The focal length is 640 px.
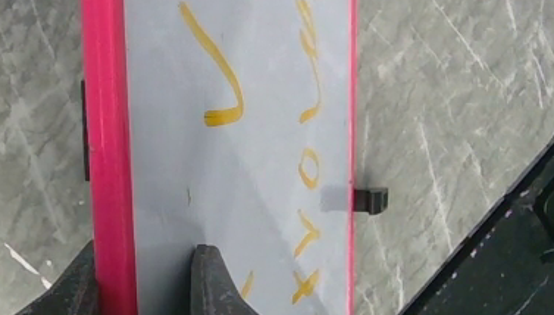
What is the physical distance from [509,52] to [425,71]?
69mm

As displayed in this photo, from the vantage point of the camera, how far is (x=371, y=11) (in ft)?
1.302

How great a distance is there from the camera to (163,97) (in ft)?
0.414

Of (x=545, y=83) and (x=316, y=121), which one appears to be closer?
(x=316, y=121)

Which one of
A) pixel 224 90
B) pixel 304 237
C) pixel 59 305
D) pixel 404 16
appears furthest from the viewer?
pixel 404 16

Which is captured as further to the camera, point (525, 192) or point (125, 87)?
point (525, 192)

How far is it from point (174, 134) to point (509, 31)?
0.368 meters

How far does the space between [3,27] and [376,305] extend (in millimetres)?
283

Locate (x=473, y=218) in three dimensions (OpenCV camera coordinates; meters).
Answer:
(0.131, 0.042, 0.451)

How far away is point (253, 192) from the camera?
0.621 ft

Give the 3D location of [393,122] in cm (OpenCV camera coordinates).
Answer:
(7.0, -2.1, 41.2)

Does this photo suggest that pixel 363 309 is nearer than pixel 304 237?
No

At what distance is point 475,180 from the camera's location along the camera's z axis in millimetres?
448

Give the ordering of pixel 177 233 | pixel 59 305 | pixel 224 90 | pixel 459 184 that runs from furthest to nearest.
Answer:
pixel 459 184
pixel 224 90
pixel 177 233
pixel 59 305

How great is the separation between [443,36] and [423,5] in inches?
0.96

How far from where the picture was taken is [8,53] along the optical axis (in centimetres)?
30.1

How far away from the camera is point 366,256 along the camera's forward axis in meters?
0.415

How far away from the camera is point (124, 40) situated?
10.8 centimetres

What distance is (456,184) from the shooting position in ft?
1.447

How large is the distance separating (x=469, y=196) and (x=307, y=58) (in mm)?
233

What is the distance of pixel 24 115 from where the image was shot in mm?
308

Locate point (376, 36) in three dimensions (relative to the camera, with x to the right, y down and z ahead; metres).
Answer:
(0.059, -0.073, 0.400)

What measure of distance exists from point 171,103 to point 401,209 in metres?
0.313
